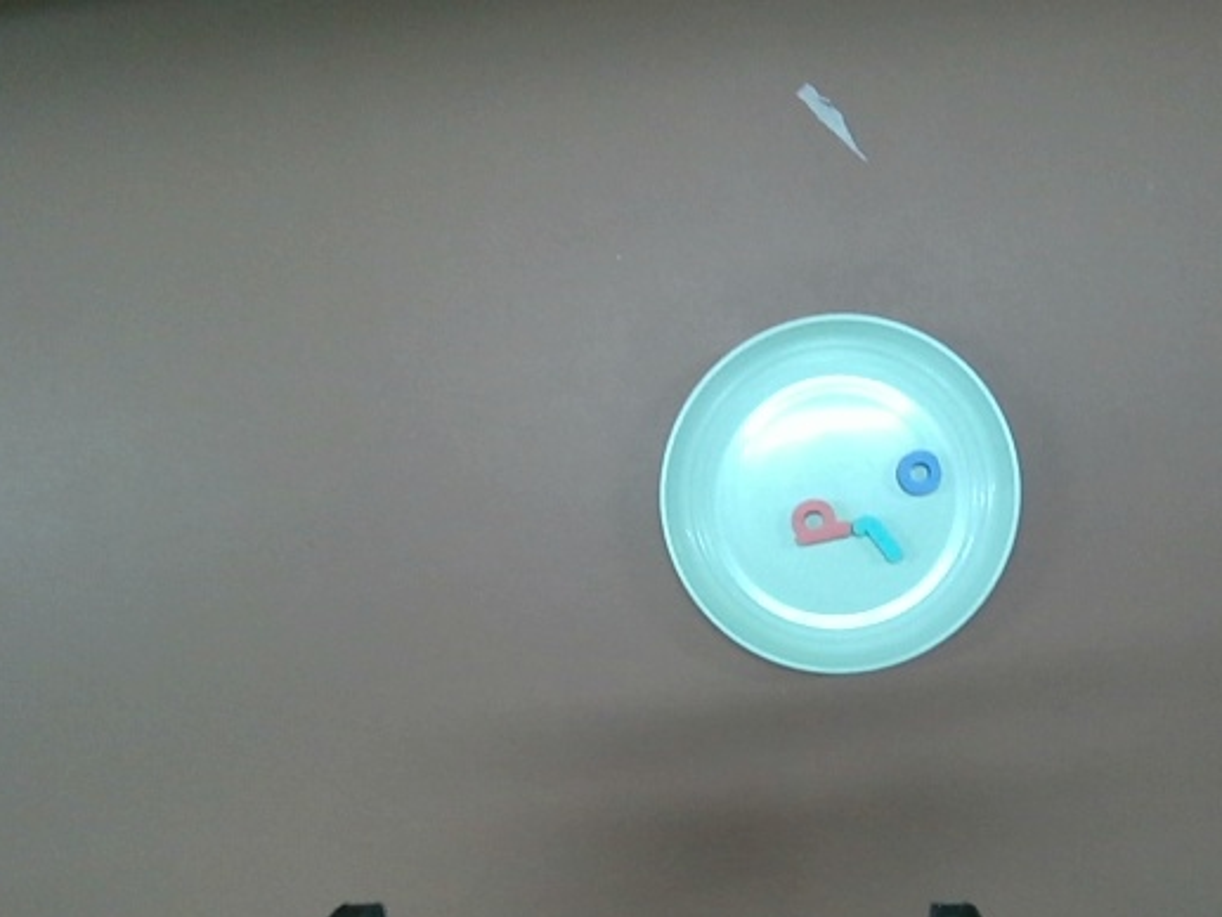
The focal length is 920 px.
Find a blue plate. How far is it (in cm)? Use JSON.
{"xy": [840, 485], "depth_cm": 52.5}
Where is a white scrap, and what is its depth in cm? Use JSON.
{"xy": [830, 116], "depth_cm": 51.7}
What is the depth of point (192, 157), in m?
0.54
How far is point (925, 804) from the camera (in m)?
0.54
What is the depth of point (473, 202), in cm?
53.3
